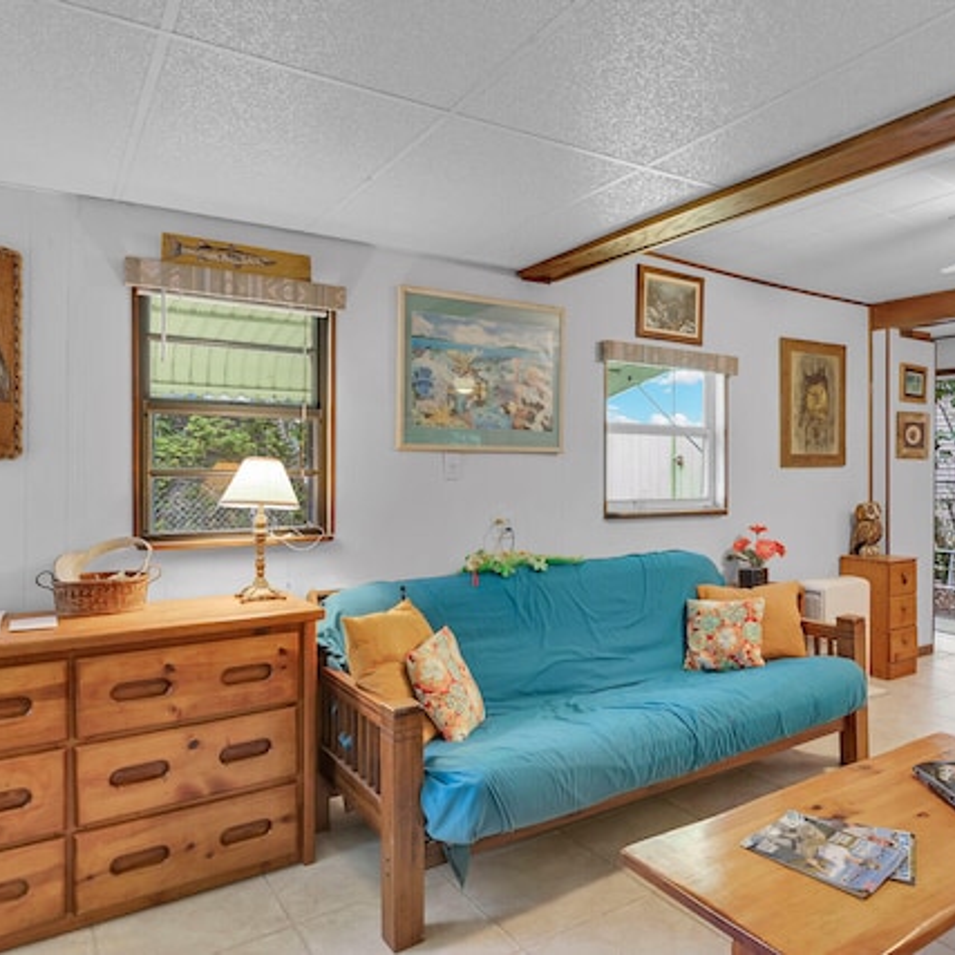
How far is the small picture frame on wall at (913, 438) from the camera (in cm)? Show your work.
Endpoints: (913, 411), (913, 459)
True span: about 35.5 cm
Span in the image = 459 - 411 = 48 px
Focal length: about 770 px
Distance = focal length * true span / span in the image = 770 * 35.5 / 48 = 569.5 cm
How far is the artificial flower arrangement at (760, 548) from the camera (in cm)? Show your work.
Endpoints: (731, 561), (767, 526)
True span: about 29.5 cm
Span in the image = sqrt((767 - 731)^2 + (561 - 526)^2) = 50 px
Distance = focal length * true span / span in the image = 770 * 29.5 / 50 = 454.3 cm
